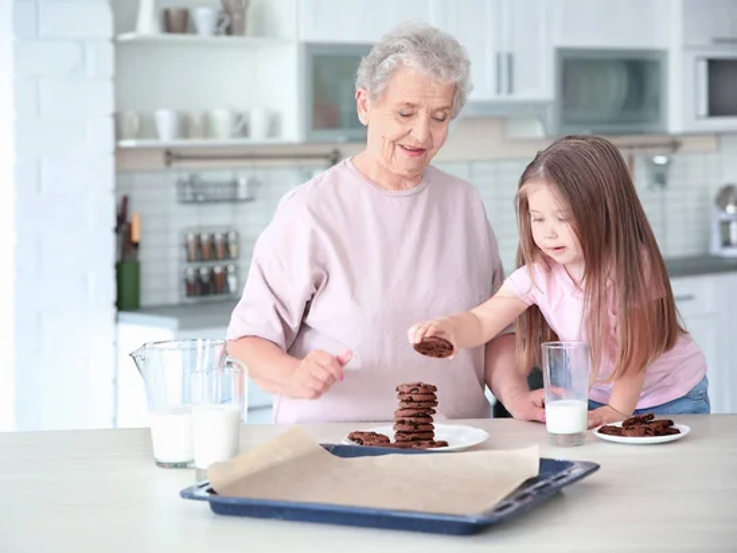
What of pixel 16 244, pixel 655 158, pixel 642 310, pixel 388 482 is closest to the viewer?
pixel 388 482

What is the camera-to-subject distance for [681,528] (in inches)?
62.2

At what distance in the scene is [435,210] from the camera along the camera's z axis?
2610 mm

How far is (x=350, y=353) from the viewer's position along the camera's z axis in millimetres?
2141

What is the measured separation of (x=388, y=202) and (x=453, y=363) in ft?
1.12

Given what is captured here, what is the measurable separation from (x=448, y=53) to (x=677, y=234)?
383cm

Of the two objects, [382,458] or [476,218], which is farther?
[476,218]

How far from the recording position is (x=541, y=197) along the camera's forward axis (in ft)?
7.75

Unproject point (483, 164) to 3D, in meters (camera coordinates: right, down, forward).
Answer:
(0.48, -0.47, 5.51)

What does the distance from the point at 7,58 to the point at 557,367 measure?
8.46 ft

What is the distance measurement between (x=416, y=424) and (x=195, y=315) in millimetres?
2379

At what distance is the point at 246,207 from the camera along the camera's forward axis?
192 inches

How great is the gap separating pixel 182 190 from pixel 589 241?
2627mm

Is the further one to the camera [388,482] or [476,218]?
[476,218]

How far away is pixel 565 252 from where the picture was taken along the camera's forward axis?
2336 mm

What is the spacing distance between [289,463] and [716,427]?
809 mm

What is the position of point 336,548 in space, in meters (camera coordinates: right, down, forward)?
(-0.04, 0.31, 1.51)

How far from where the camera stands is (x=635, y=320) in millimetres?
2248

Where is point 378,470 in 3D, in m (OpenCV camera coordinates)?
(0.01, 0.26, 1.75)

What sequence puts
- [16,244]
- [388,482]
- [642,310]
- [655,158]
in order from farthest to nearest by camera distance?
1. [655,158]
2. [16,244]
3. [642,310]
4. [388,482]

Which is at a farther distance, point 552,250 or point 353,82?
point 353,82

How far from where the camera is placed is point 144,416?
4.15 metres

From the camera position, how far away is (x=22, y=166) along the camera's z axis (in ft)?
13.1
